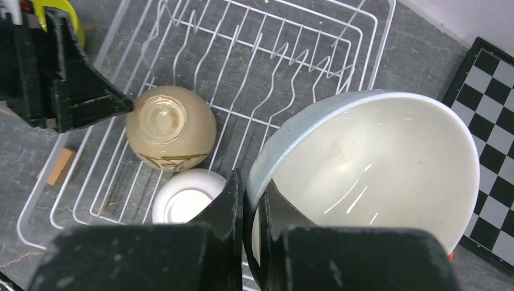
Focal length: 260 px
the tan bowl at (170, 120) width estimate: 0.10 meters
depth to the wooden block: 0.35 meters
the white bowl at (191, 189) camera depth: 0.31 meters
